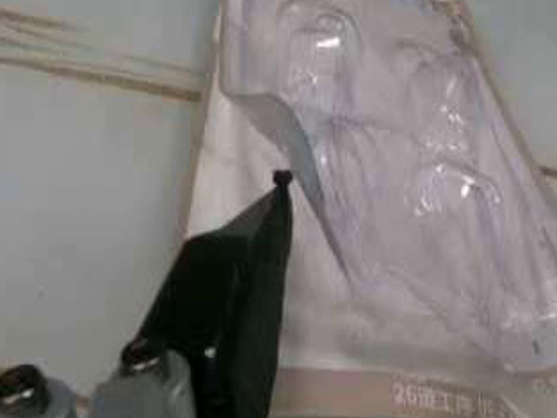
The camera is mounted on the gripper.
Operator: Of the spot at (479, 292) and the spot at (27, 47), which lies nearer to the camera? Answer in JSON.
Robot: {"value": "spot at (479, 292)"}
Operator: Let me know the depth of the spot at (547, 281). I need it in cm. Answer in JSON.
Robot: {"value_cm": 13.6}
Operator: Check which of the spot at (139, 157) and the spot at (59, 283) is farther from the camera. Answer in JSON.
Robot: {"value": "spot at (139, 157)"}
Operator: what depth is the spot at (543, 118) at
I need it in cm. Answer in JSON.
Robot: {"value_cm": 20.1}
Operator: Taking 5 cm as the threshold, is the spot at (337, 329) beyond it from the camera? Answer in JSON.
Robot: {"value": true}
